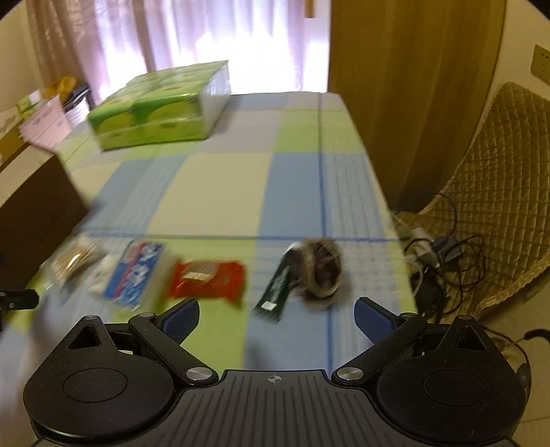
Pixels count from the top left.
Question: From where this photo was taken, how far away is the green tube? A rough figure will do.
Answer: Looks like 239 millimetres.

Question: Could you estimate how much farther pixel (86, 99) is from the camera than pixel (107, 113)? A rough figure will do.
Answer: 771 millimetres, approximately.

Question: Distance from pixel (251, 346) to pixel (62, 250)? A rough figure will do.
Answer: I'd say 314 millimetres.

